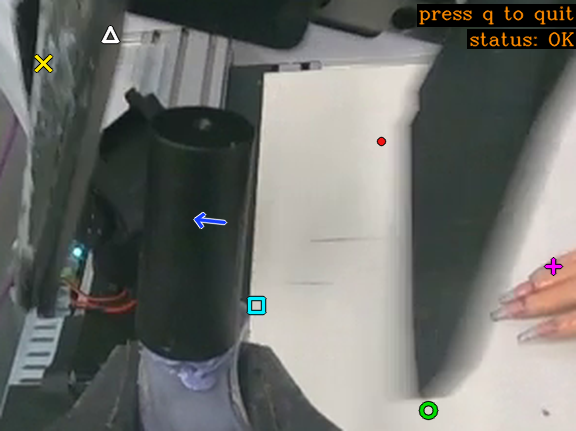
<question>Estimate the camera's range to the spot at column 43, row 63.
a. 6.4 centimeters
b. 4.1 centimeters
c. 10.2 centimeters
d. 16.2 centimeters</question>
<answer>c</answer>
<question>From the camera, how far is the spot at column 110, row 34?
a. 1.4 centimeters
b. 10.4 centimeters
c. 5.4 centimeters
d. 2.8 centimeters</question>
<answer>b</answer>
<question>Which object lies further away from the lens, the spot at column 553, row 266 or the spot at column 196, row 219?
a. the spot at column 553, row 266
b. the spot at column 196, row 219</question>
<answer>a</answer>
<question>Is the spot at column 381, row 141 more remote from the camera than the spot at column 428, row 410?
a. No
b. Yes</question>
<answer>b</answer>
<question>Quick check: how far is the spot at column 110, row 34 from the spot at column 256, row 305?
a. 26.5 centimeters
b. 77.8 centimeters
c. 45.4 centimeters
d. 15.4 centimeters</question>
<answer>c</answer>
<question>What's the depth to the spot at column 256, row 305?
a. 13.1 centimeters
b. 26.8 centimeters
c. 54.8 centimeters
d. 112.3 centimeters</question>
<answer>c</answer>
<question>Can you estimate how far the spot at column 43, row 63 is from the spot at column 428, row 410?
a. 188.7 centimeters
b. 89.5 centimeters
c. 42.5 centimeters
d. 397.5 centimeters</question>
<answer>c</answer>
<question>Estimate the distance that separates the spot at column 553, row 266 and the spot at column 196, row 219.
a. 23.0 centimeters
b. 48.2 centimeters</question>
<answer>b</answer>
